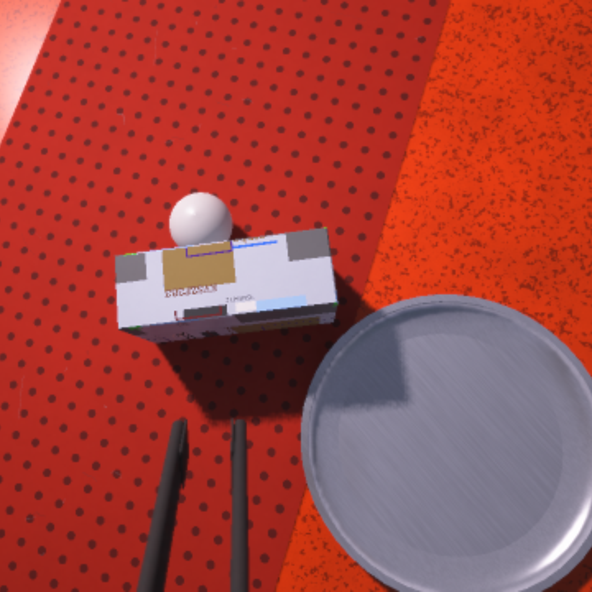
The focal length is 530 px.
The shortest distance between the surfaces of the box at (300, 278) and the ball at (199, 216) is 0.9 cm.
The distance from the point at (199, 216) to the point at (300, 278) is 8.6 cm.
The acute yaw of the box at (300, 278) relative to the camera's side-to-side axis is 7°.
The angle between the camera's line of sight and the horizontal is 79°.
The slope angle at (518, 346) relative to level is 18°.
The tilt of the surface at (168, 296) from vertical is 90°.
